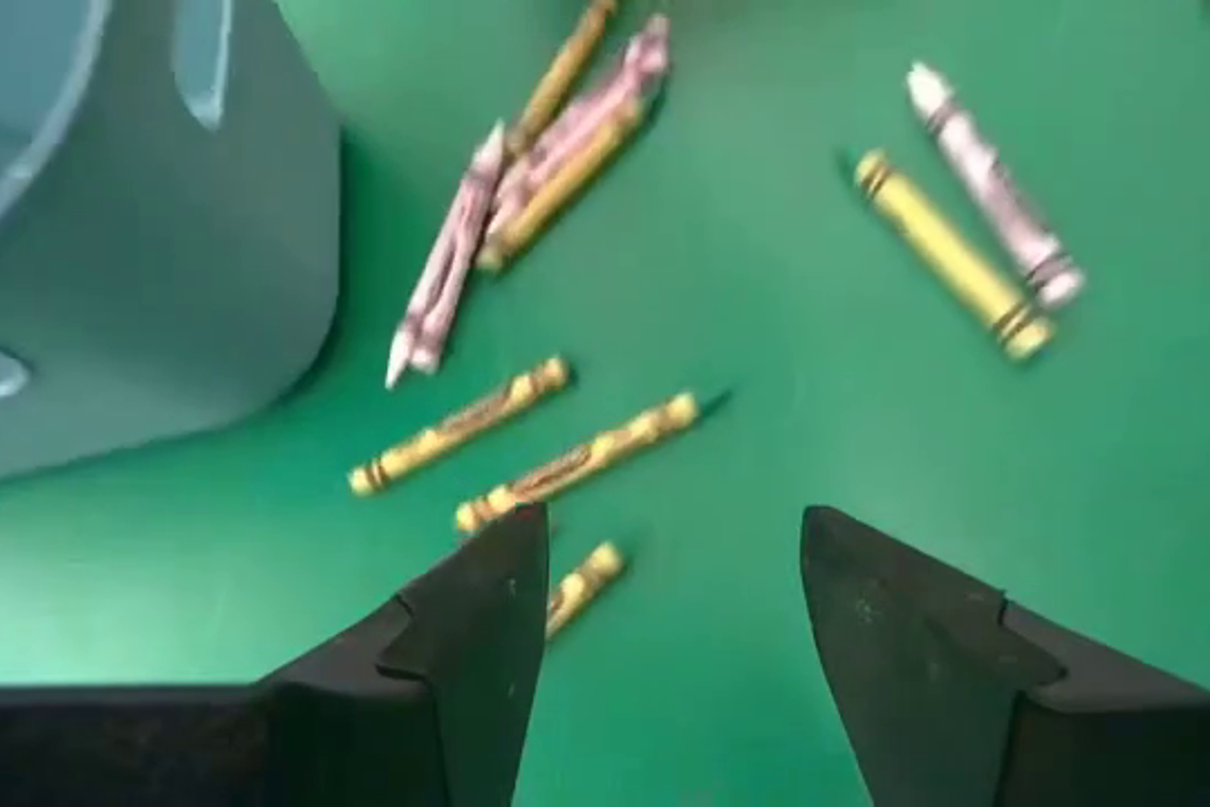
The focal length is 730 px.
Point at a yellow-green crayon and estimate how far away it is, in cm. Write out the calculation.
Pixel: (1011, 317)
Edges: (863, 157), (1037, 348)
Size in the image = √((1037 - 863)² + (348 - 157)²) = 258 px
Real size ≈ 7.7 cm
Depth = focal length · real size / size in the image = 730 · 7.7 / 258 = 21.8 cm
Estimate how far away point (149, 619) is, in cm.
24.0
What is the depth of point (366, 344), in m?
0.256
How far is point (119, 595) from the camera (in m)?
0.246
